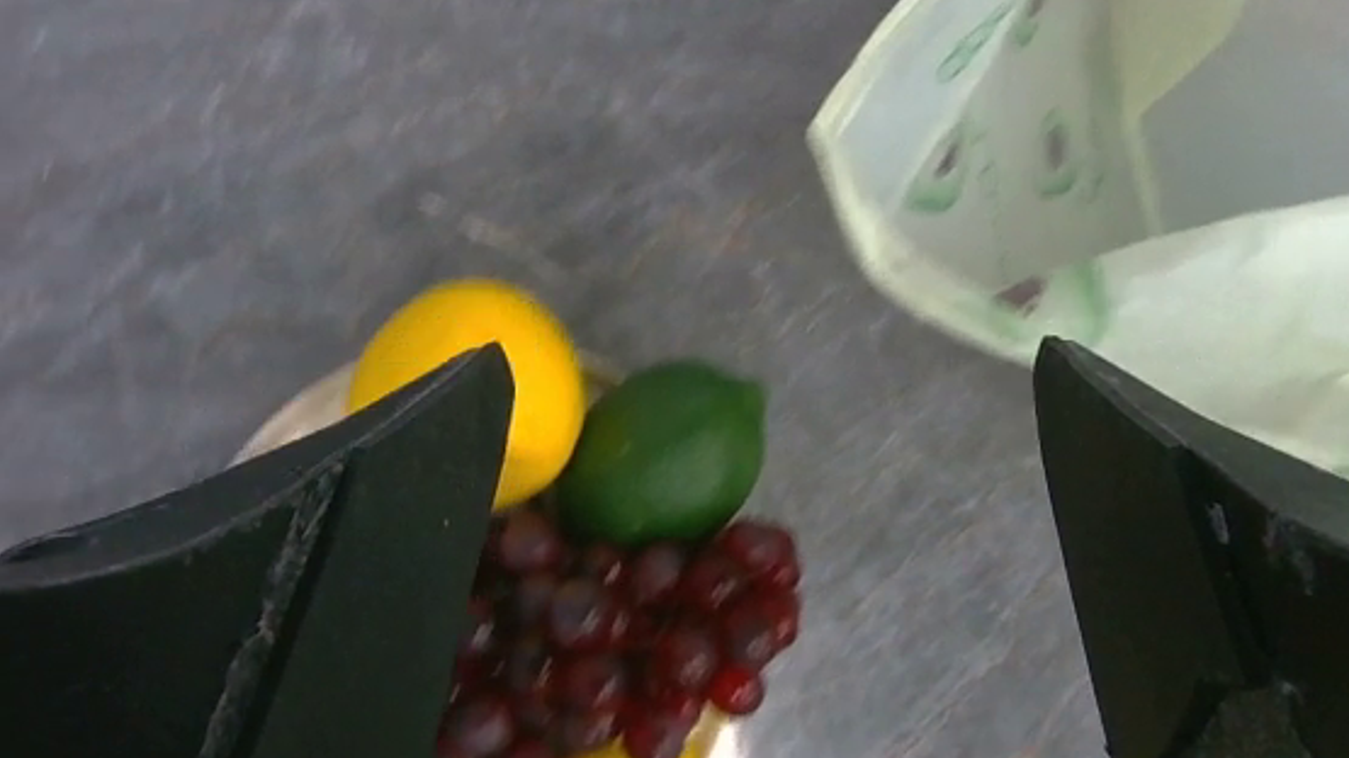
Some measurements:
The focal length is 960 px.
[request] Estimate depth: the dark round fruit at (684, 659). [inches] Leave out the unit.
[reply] 11.9
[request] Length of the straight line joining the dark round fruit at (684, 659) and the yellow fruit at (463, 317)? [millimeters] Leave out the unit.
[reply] 133
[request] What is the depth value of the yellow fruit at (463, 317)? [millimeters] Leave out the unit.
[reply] 321
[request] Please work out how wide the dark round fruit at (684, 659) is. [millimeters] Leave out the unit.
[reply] 22
